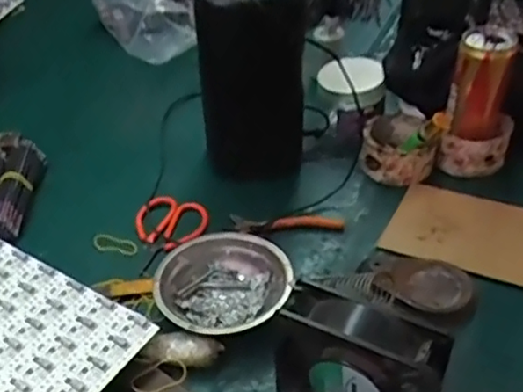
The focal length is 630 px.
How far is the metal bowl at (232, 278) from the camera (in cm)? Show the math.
Endpoints: (153, 283), (295, 283)
Actual size ≈ 13.6 cm
Apparent size = 295 − 153 = 142 px
Distance from the camera = focal length × actual size / apparent size = 630 × 13.6 / 142 = 60.3 cm
